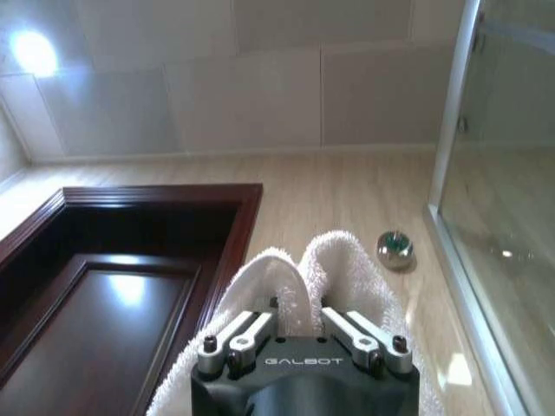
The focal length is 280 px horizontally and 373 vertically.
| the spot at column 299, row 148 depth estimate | 1.157 m |
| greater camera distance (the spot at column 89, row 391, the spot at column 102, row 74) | The spot at column 102, row 74 |
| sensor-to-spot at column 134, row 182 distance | 1.166 m |
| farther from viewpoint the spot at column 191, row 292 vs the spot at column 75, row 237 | The spot at column 75, row 237 |
